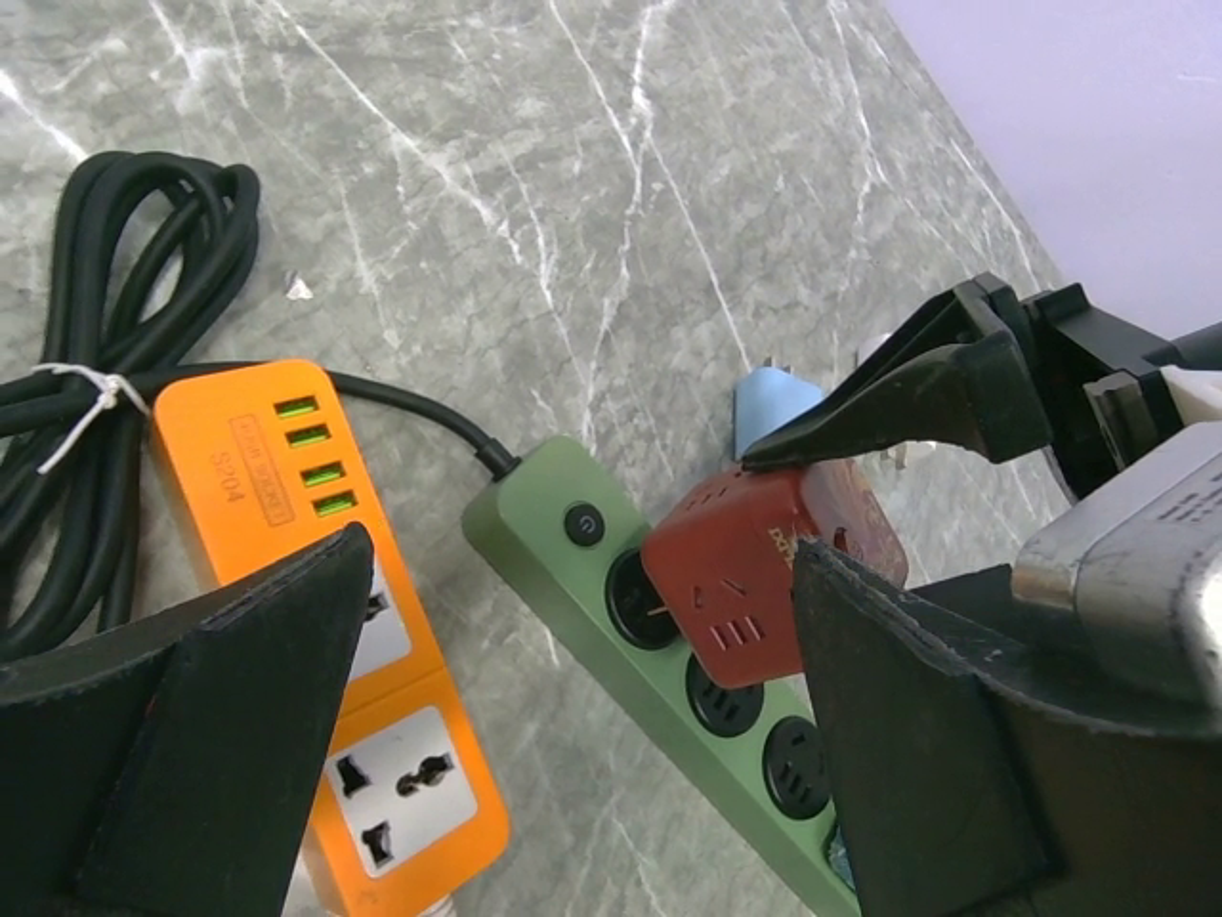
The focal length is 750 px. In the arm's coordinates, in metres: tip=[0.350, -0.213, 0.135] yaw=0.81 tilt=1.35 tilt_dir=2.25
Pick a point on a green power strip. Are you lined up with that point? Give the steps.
Green power strip: pixel (531, 526)
Where the gripper would land if lowered straight down: (427, 632)
Error right in the image ≈ 0.033 m
Error up in the image ≈ 0.041 m
Image right, in the arm's axes = (cos(yaw), sin(yaw)) = (cos(0.81), sin(0.81)) = (0.689, 0.724)
Image up, in the arm's axes = (-sin(yaw), cos(yaw)) = (-0.724, 0.689)
Move = error right * image right + error up * image up = 0.033 * (0.689, 0.724) + 0.041 * (-0.724, 0.689) = (-0.007, 0.052) m
New position = tip + move = (0.350, -0.213) + (-0.007, 0.052) = (0.343, -0.161) m
Length of the move = sqrt((-0.007)^2 + 0.052^2) = 0.052 m
Lined up (within 0.02 m)? 0.052 >= 0.02, so no
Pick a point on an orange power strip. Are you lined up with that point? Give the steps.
Orange power strip: pixel (260, 453)
Where the gripper would land if lowered straight down: (427, 632)
Error right in the image ≈ -0.055 m
Error up in the image ≈ 0.043 m
Image right, in the arm's axes = (cos(yaw), sin(yaw)) = (cos(0.81), sin(0.81)) = (0.689, 0.724)
Image up, in the arm's axes = (-sin(yaw), cos(yaw)) = (-0.724, 0.689)
Move = error right * image right + error up * image up = -0.055 * (0.689, 0.724) + 0.043 * (-0.724, 0.689) = (-0.069, -0.010) m
New position = tip + move = (0.350, -0.213) + (-0.069, -0.010) = (0.281, -0.223) m
Length of the move = sqrt((-0.069)^2 + (-0.010)^2) = 0.070 m
Lined up (within 0.02 m)? 0.070 >= 0.02, so no
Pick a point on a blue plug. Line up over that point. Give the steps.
Blue plug: pixel (770, 396)
Where the gripper would land if lowered straight down: (427, 632)
Error right in the image ≈ 0.151 m
Error up in the image ≈ 0.130 m
Image right, in the arm's axes = (cos(yaw), sin(yaw)) = (cos(0.81), sin(0.81)) = (0.689, 0.724)
Image up, in the arm's axes = (-sin(yaw), cos(yaw)) = (-0.724, 0.689)
Move = error right * image right + error up * image up = 0.151 * (0.689, 0.724) + 0.130 * (-0.724, 0.689) = (0.010, 0.199) m
New position = tip + move = (0.350, -0.213) + (0.010, 0.199) = (0.360, -0.014) m
Length of the move = sqrt(0.010^2 + 0.199^2) = 0.199 m
Already lined up (within 0.02 m)? 0.199 >= 0.02, so no
